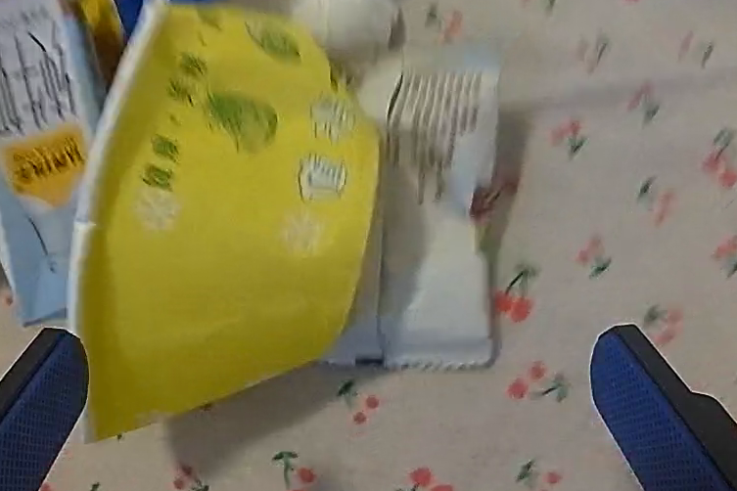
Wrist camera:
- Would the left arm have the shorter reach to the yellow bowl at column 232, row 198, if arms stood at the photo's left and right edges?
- yes
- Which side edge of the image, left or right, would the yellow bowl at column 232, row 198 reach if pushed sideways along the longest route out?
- right
